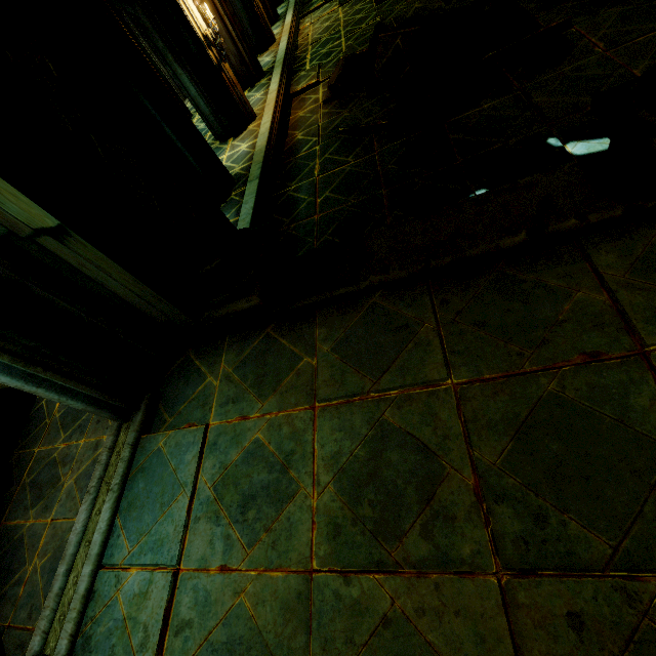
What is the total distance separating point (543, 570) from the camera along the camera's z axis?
66.3 inches

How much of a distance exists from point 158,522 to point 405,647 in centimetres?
207

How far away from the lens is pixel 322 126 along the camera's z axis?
7273 mm

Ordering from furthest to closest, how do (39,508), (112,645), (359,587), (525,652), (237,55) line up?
(237,55) > (39,508) > (112,645) > (359,587) > (525,652)

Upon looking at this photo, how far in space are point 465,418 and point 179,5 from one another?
359 inches

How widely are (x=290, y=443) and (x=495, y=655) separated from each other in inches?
65.5

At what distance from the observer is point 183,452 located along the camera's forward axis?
2.99 metres

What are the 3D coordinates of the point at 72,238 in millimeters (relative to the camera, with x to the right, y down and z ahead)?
(-1940, -680, 2488)

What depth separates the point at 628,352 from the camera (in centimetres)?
202

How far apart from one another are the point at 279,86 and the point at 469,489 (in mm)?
10191

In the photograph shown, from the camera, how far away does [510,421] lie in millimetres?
2105

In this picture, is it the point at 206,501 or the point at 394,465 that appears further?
the point at 206,501

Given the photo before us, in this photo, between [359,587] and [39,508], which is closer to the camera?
[359,587]

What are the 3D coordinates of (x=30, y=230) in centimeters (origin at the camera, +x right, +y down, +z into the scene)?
(-220, -72, 242)

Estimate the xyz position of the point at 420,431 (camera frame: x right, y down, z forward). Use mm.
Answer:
(644, 715, 2277)

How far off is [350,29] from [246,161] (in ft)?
20.7

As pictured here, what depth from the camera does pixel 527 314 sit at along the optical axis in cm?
240

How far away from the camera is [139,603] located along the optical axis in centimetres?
241

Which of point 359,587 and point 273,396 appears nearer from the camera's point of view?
point 359,587

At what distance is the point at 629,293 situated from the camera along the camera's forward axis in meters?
2.16

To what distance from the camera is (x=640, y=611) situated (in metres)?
1.48

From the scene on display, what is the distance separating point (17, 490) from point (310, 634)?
16.3 ft

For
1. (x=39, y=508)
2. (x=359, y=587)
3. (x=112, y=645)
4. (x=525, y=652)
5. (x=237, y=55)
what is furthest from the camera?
(x=237, y=55)
